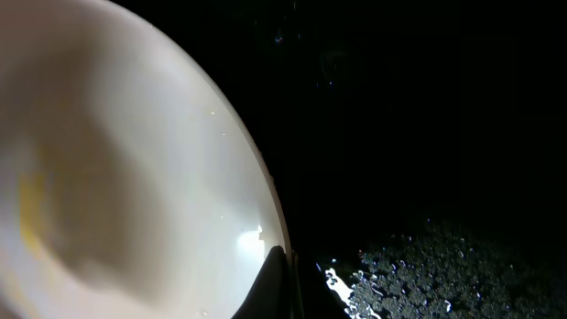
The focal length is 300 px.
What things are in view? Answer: A pale round dish-like object, a dark gripper tip, and a dark speckled surface
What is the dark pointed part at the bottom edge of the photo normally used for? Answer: It looks like a gripper's tip, which is normally used for grasping and holding things.
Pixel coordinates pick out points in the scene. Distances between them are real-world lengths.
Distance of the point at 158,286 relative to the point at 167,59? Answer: That's roughly 9.1 cm.
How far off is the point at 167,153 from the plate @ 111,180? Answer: Approximately 3.1 cm.
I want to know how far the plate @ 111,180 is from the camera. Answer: Somewhere near 12.0 cm.
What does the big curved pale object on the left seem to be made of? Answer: It seems to be made of a smooth, glossy material such as ceramic or plastic.
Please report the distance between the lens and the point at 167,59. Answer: The camera is 10.2 cm from the point at 167,59.
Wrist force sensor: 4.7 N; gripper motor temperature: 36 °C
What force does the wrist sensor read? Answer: The wrist force sensor reads 4.7 N.
